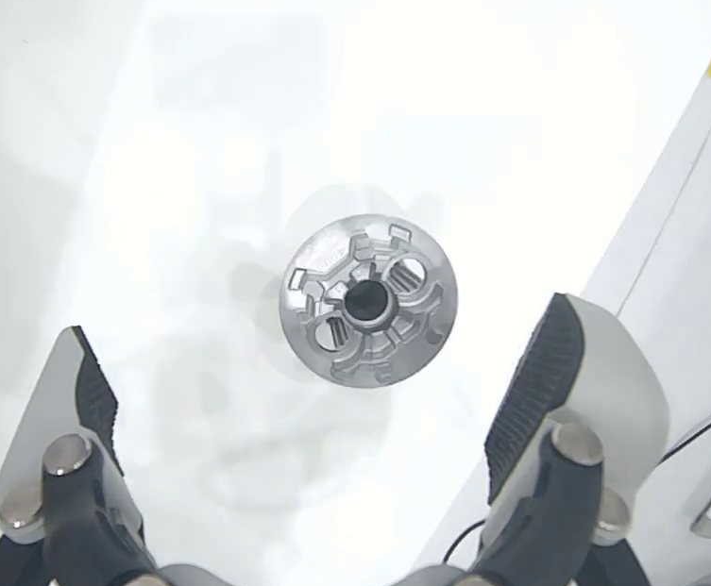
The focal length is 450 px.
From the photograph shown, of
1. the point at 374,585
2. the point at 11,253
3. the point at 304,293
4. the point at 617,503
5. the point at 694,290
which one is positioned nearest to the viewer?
the point at 617,503

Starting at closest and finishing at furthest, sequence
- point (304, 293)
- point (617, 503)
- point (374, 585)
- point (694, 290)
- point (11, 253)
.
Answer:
point (617, 503) → point (304, 293) → point (11, 253) → point (374, 585) → point (694, 290)

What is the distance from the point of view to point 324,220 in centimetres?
19.1

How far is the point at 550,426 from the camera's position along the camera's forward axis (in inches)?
3.01

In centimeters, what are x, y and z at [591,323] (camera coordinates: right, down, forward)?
(4.4, 0.6, 8.7)

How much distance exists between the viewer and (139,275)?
0.191m

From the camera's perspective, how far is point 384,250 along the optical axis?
0.132 metres

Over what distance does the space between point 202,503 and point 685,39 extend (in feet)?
1.002

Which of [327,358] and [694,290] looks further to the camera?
[694,290]

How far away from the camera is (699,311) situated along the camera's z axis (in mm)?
821

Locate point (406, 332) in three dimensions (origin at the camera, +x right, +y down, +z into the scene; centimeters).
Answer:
(1.6, 1.4, 14.2)

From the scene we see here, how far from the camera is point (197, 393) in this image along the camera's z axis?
8.22 inches

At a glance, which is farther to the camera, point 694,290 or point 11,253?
point 694,290

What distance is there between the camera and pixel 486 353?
0.707 ft

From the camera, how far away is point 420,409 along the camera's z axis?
221 mm

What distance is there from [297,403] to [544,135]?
16.1 cm

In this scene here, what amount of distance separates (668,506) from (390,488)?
40.04 inches

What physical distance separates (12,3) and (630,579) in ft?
0.817

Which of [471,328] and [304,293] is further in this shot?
[471,328]

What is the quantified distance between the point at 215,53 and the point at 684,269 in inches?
34.78

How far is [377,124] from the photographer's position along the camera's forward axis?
0.599 ft

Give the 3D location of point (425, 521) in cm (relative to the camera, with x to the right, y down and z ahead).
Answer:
(3.6, 12.0, 23.9)

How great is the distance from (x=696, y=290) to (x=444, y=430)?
0.810 metres
